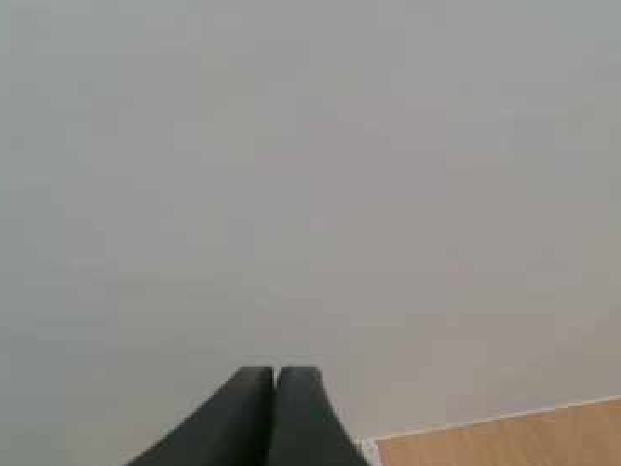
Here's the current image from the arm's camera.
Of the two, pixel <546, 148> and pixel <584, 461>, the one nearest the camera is pixel <546, 148>.
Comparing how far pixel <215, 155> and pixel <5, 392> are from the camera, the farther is pixel <5, 392>.
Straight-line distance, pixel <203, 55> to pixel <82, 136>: 6.2 centimeters.
